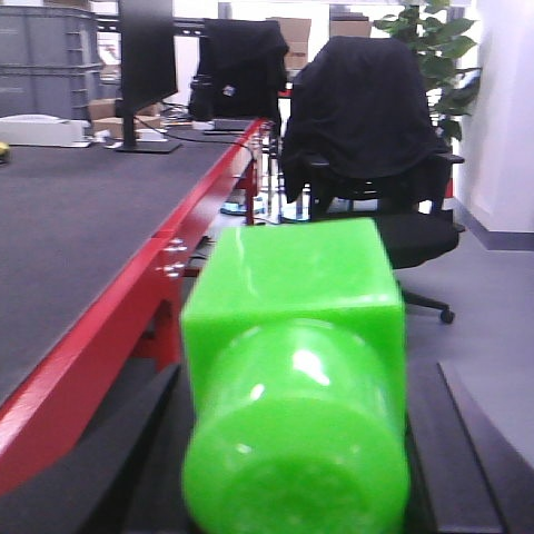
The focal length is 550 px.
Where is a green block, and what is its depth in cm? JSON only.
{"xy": [294, 368], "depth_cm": 8.0}
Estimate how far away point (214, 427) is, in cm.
7.7
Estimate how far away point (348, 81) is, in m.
2.129
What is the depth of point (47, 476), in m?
0.078
